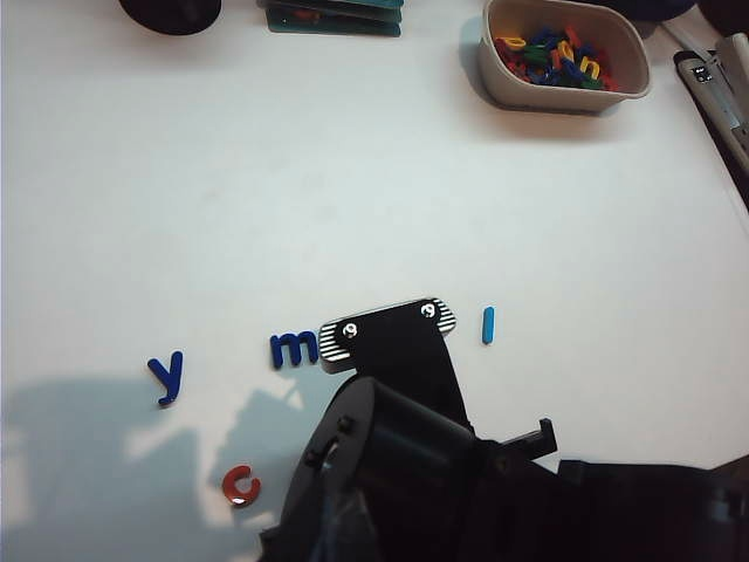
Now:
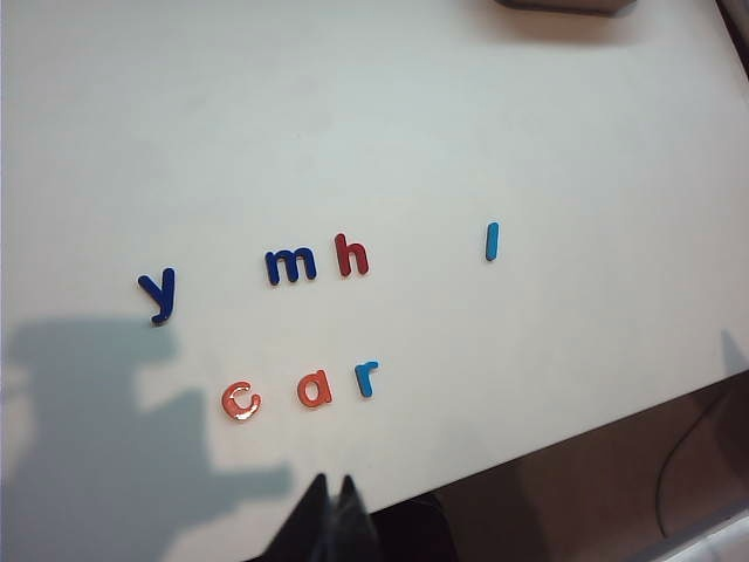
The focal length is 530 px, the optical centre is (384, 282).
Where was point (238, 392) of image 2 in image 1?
[238, 476]
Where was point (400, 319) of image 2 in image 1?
hidden
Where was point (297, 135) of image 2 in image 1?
[305, 225]
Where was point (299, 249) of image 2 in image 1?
[302, 333]
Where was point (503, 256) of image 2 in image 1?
[500, 341]
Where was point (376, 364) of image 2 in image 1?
hidden
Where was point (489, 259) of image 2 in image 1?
[486, 343]
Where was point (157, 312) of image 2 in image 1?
[164, 394]
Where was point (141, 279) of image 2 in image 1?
[150, 362]
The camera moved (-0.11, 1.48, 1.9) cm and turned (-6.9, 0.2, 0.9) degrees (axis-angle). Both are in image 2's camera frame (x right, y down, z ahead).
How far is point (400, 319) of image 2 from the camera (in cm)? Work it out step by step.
Match in image 1: hidden, so can't triangulate
Depth by eye ≈ 39.9 cm
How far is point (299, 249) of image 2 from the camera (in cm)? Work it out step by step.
Match in image 1: (302, 333)
Lens distortion: small
With the camera's turn undone = (302, 333) rotated by (6.9, -0.2, -0.9) degrees = (301, 270)
Shift in y = 270 - 249 = 21 px
Pixels from centre = 270 - 282 = -12 px
Depth = (focal length * move down - pixels from centre * move ahead) / shift = (530 * 1.48 - (-12) * 1.9) / 21 = (784.4 - (-22.8)) / 21 = 807.2 / 21 = 38.4 cm
